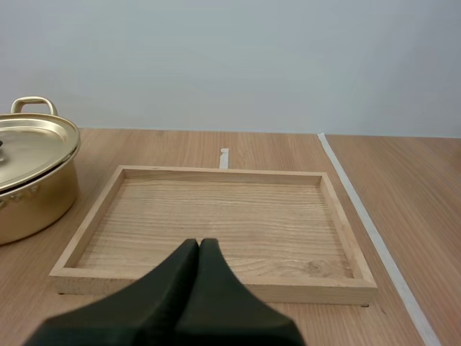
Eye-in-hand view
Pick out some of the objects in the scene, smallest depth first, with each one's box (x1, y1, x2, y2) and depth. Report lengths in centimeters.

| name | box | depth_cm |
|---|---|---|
| gold cooking pot | [0, 97, 80, 244] | 25.0 |
| wooden tray | [50, 166, 377, 305] | 28.1 |

